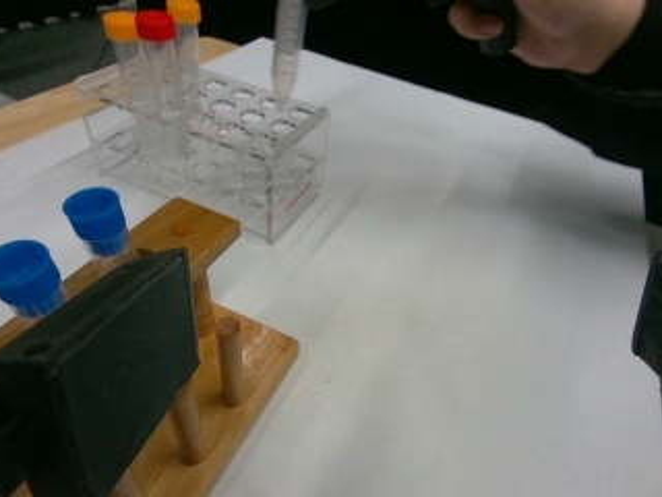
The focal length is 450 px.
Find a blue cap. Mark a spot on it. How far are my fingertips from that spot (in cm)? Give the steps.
Where the fingertips would meet: at (410, 278), depth ≈ 11.4 cm
Blue cap: at (17, 268), depth ≈ 12.3 cm
Ahead = object depth - fingertip depth = 12.3 - 11.4 = 0.9 cm
Right of the fingertips ≈ -10.7 cm
Down from the fingertips ≈ -0.2 cm
Straight-line distance = sqrt(ahead^2 + right^2 + down^2) = sqrt(0.9^2 + (-10.7)^2 + (-0.2)^2) = 10.7 cm
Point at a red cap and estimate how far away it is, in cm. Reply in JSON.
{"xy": [154, 23], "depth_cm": 25.4}
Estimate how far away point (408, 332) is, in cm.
27.9
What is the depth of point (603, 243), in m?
0.376
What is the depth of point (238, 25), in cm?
134.4
